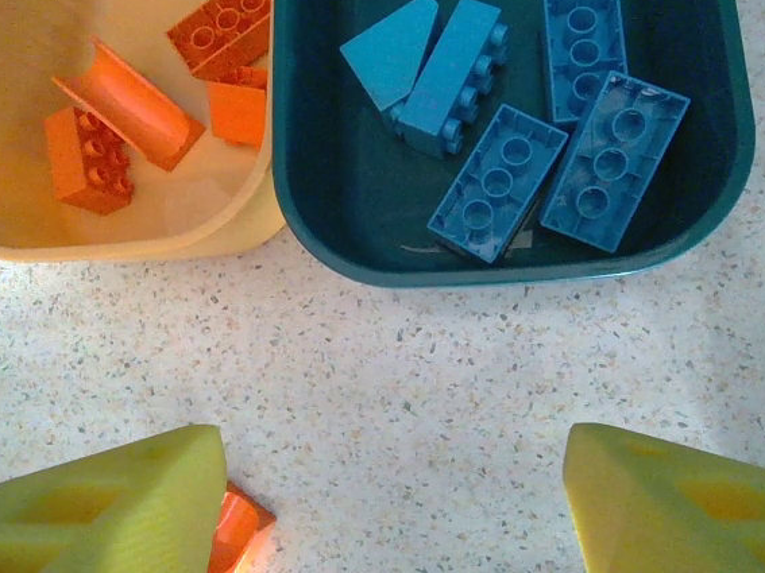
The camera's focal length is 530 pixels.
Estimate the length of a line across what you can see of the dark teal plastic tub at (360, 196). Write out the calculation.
True size ≈ 16.4 cm
Edge pixels: (274, 105), (750, 105)
Apparent size = 750 - 274 = 476 px
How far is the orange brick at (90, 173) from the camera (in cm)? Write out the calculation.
True size ≈ 5.3 cm
Edge pixels: (81, 110), (97, 212)
Apparent size = sqrt((97 - 81)^2 + (212 - 110)^2) = 103 px
Distance = focal length * true size / apparent size = 530 * 5.3 / 103 = 27.3 cm
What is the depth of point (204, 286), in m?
0.272
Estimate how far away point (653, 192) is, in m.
0.221
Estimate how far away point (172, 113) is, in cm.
27.4
